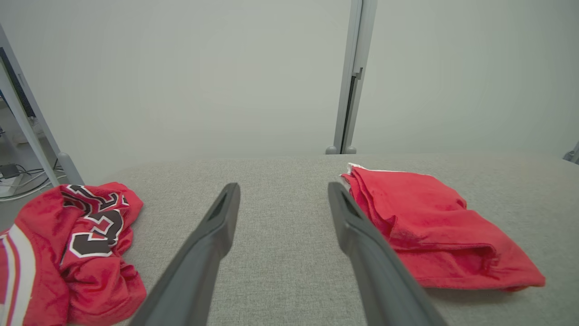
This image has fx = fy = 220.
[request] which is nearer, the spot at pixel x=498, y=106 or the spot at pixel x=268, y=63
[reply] The closer one is the spot at pixel x=268, y=63.
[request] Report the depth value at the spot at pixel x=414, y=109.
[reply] That's 75.4 cm.
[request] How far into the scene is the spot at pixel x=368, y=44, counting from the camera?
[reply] 64.5 cm or so.
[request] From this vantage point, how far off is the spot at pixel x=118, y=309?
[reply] I'd estimate 18.4 cm.
